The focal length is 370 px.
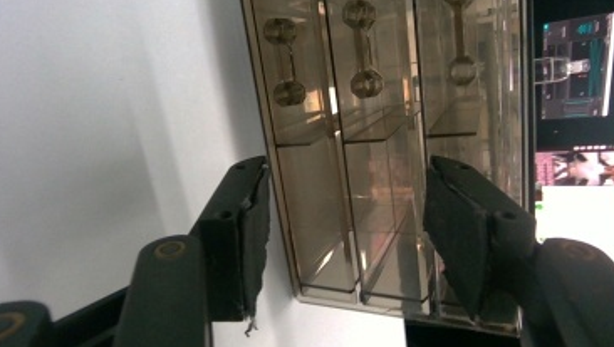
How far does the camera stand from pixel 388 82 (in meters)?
0.137

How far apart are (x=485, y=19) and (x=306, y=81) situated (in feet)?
0.230

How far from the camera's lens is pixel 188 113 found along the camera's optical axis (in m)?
0.132

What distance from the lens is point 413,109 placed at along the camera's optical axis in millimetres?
135

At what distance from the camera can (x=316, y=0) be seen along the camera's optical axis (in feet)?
0.457

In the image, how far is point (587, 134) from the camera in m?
1.484

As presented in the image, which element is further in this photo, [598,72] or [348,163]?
[598,72]

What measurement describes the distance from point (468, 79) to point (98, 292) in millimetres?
133

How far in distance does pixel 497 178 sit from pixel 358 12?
0.079 m

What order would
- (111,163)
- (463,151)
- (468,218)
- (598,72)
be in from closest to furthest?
(468,218)
(111,163)
(463,151)
(598,72)

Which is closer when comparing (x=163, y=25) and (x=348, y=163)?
(x=163, y=25)

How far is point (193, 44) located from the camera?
13.3cm

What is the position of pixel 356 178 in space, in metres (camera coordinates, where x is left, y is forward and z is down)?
(-0.021, 0.156, 0.002)

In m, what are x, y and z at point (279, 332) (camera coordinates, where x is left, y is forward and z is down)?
(0.013, 0.181, 0.078)

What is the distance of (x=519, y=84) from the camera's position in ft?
0.380

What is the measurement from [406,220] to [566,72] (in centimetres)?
169.0

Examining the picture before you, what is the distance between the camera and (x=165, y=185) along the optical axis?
0.124 meters

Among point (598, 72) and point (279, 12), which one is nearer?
point (279, 12)

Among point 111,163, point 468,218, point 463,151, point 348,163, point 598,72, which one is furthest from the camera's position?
point 598,72

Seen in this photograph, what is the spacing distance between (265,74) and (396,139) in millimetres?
63

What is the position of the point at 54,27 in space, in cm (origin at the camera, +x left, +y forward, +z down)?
(6.5, 9.4, -3.8)

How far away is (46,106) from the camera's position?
93 millimetres

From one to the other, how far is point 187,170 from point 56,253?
0.048m
